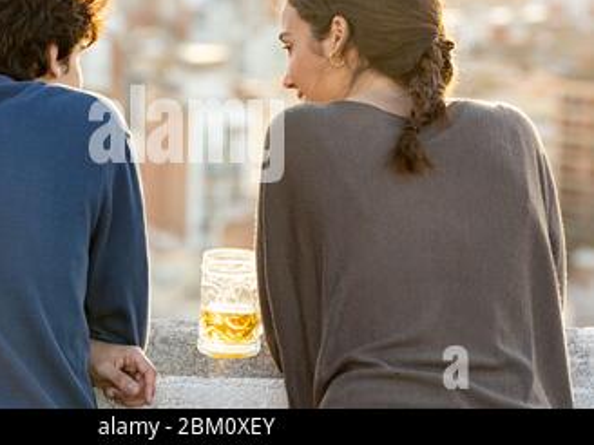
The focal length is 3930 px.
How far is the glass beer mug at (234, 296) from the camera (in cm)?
448.0
